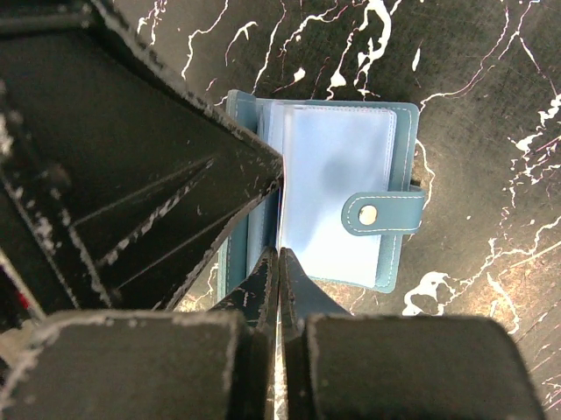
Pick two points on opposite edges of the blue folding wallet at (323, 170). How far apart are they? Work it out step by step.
True size ≈ 9.6 cm
Endpoints: (319, 279), (327, 101)
Size in pixels = sqrt((327 - 319)^2 + (279 - 101)^2) = 178 px
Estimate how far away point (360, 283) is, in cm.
18.8
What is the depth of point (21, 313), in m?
0.063
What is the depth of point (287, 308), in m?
0.083
